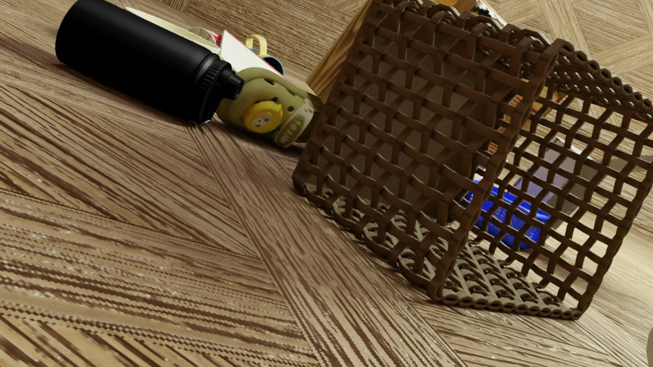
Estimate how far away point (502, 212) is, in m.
0.891
